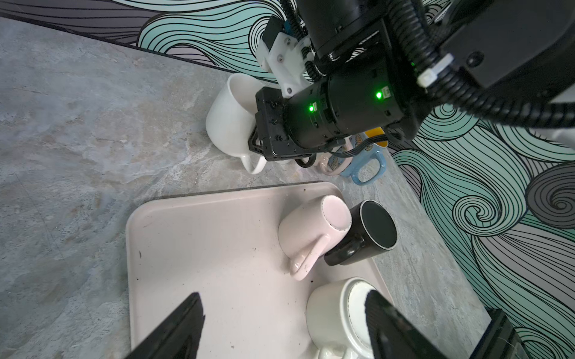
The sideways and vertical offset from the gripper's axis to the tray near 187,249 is 12.3 cm left and 10.0 cm down.
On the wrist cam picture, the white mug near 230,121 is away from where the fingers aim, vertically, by 3.6 cm up.
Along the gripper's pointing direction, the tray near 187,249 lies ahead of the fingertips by 14.1 cm.
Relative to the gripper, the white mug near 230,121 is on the left.
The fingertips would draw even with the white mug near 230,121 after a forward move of 22.7 cm.
